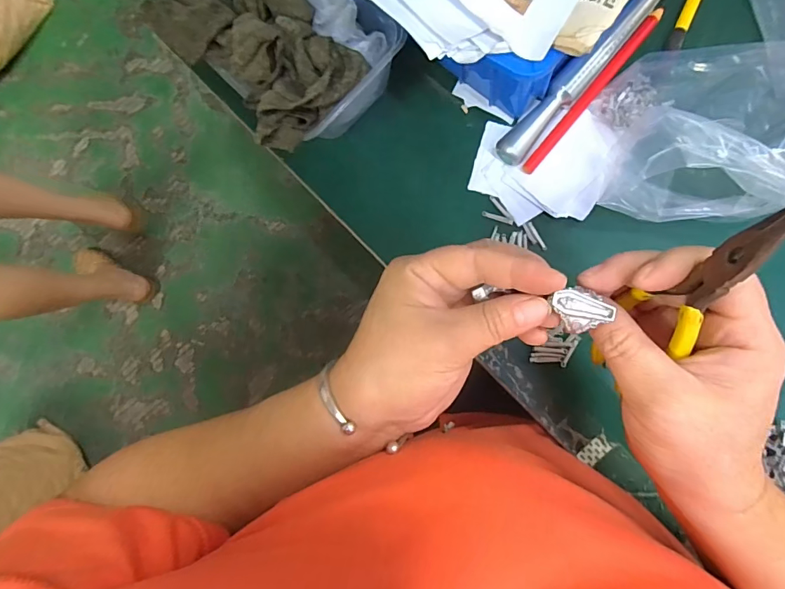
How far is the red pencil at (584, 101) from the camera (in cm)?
32.2
